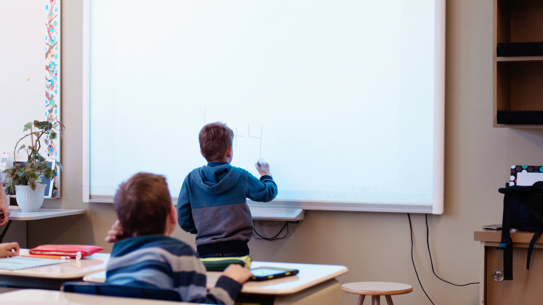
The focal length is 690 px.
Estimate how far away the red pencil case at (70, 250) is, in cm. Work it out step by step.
Opposite edges: (29, 250), (102, 250)
True size: about 27.7 cm
Apparent size = 102 - 29 = 73 px
Depth = focal length * true size / apparent size = 690 * 27.7 / 73 = 261.8 cm
